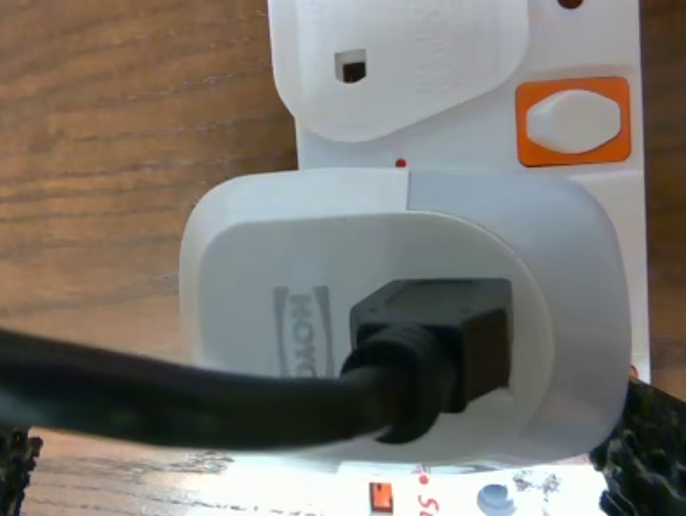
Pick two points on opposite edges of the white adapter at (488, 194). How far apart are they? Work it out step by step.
Real size ~ 7.9 cm
Opposite edges: (208, 194), (643, 194)
Size in the image = 643 - 208 = 435 px
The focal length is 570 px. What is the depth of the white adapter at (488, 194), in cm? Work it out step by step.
Depth = focal length * real size / size in the image = 570 * 7.9 / 435 = 10.4 cm
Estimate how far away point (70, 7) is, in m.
0.157
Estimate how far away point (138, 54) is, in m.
0.152
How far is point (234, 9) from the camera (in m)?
0.144
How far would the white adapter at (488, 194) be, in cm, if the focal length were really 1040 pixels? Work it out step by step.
Depth = focal length * real size / size in the image = 1040 * 7.9 / 435 = 18.9 cm
